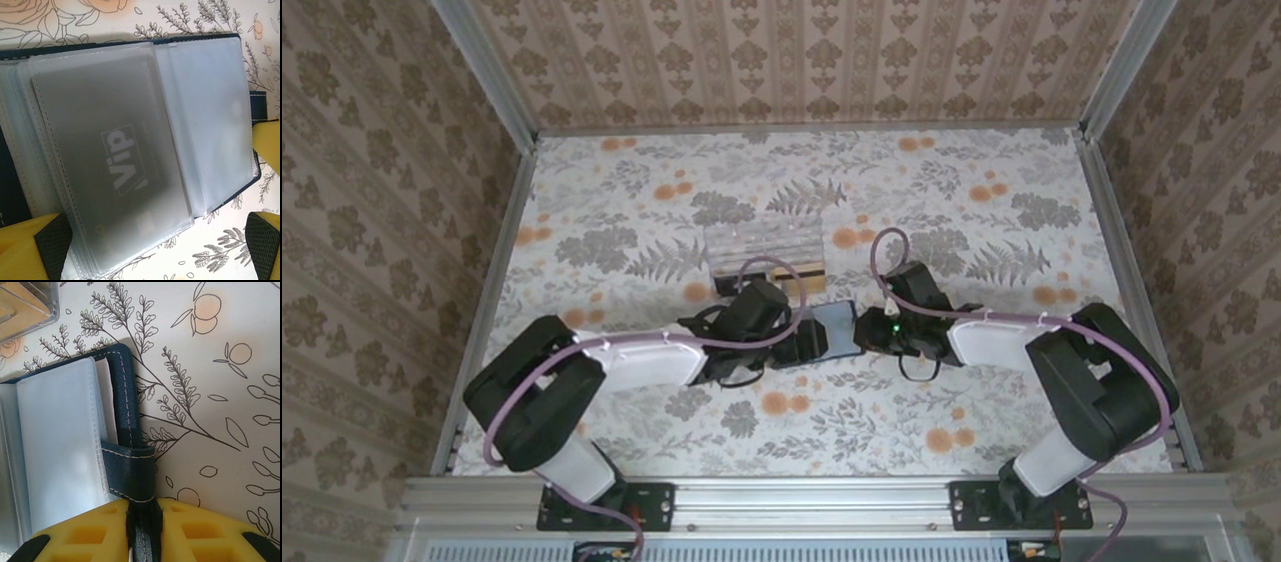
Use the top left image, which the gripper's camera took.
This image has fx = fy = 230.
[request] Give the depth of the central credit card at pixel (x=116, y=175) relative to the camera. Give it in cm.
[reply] 10.0 cm
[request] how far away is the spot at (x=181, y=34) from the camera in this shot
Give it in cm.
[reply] 13.1 cm
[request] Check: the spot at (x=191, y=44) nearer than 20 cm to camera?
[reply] yes
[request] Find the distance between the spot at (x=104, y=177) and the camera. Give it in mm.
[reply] 97 mm
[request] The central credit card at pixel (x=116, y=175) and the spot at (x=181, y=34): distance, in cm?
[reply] 9.0 cm
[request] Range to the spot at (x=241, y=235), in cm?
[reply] 16.0 cm
